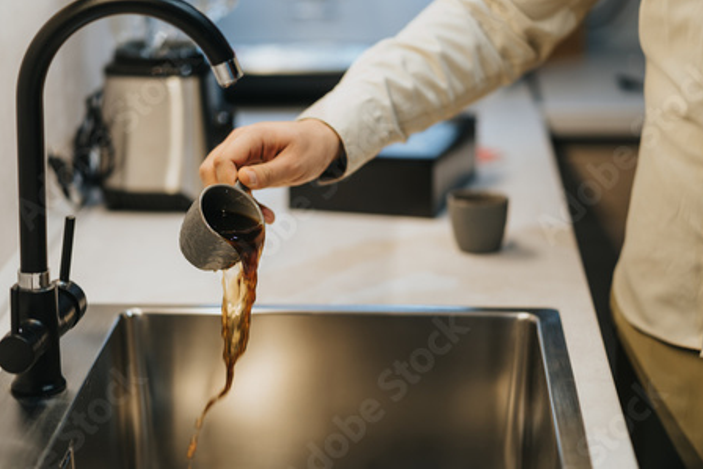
What's farther from the viewpoint: the spot at pixel (427, 234) or the faucet handle near (68, 248)? -> the spot at pixel (427, 234)
Which is closer: the black faucet, the spot at pixel (189, 156)? -> the black faucet
For my depth test, please say which of the gray ceramic cup near (206, 225) and the spot at pixel (121, 79) is the farther object. -> the spot at pixel (121, 79)
